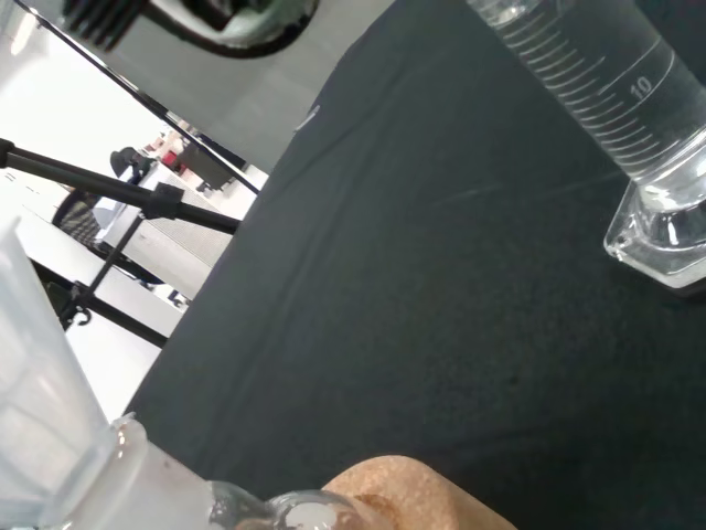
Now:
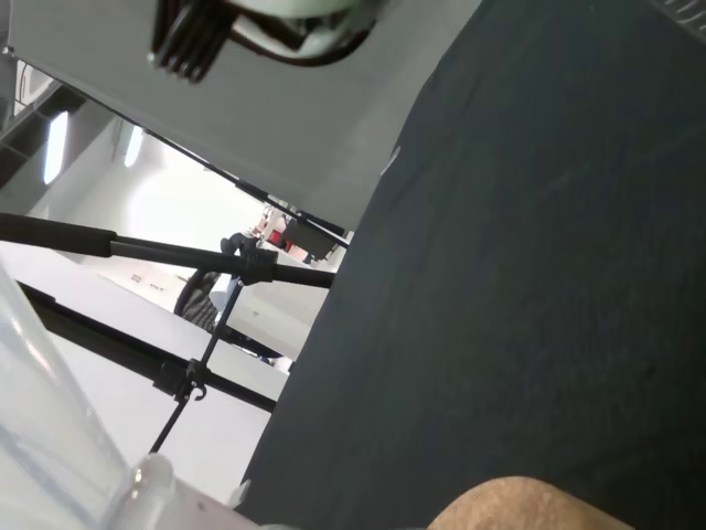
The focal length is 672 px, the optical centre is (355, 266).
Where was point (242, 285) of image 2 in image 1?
[143, 218]
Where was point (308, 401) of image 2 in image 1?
[202, 345]
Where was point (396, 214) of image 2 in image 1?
[309, 177]
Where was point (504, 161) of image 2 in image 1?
[420, 158]
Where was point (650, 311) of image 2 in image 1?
[520, 331]
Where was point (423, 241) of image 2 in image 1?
[334, 213]
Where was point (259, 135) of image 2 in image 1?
[172, 56]
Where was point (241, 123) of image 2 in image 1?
[153, 39]
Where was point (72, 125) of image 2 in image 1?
out of view
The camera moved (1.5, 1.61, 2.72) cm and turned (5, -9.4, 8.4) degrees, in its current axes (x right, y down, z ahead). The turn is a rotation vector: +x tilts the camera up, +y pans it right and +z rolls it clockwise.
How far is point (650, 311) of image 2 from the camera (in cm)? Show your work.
In image 1: (520, 331)
Lens distortion: small
Corrected for the turn = (520, 331) rotated by (-5, 9.4, -8.4) degrees = (658, 361)
Shift in y = 361 - 311 = 50 px
Pixels from centre = 361 - 266 = 95 px
Depth = (focal length * move down - pixels from centre * move ahead) / shift = (672 * 1.61 - 95 * 2.72) / 50 = (1081.92 - 258.4) / 50 = 823.52 / 50 = 16.5 cm
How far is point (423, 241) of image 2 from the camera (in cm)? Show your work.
In image 1: (334, 213)
Lens distortion: small
Corrected for the turn = (334, 213) rotated by (-5, 9.4, -8.4) degrees = (441, 267)
Shift in y = 267 - 241 = 26 px
Pixels from centre = 267 - 266 = 1 px
Depth = (focal length * move down - pixels from centre * move ahead) / shift = (672 * 1.61 - 1 * 2.72) / 26 = (1081.92 - 2.72) / 26 = 1079.2 / 26 = 41.5 cm
